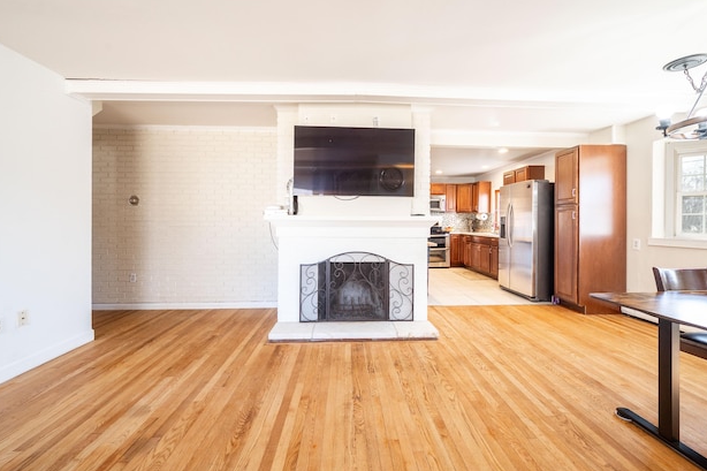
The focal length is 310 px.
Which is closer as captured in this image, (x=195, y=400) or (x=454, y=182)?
(x=195, y=400)

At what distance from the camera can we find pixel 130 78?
283 cm

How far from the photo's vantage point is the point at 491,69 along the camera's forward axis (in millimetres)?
2675

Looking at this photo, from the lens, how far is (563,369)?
7.99ft

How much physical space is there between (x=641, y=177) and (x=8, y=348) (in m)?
6.40

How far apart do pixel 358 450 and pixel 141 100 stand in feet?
11.9

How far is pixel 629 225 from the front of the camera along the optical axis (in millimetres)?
3927

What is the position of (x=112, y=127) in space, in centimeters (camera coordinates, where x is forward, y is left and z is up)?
(407, 318, 143)

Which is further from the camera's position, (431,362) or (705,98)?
(705,98)

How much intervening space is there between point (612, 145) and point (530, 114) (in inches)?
48.8

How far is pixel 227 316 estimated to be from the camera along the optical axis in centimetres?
383

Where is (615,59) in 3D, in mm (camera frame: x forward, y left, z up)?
(2473, -2099, 1414)

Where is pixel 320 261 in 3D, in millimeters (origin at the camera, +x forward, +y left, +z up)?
(3343, 354, -283)

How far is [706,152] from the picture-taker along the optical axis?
3285 millimetres

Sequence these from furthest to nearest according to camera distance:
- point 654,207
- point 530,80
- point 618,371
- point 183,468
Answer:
point 654,207 > point 530,80 > point 618,371 > point 183,468

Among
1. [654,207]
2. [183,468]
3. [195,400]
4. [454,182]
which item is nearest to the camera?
[183,468]

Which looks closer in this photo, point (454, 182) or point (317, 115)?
point (317, 115)

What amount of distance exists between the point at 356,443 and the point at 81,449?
1.38 m

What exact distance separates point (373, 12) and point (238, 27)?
0.92m

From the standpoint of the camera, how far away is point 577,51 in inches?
93.0

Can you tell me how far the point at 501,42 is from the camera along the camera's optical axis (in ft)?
7.42

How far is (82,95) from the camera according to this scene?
286 centimetres

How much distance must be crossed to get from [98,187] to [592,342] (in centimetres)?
598
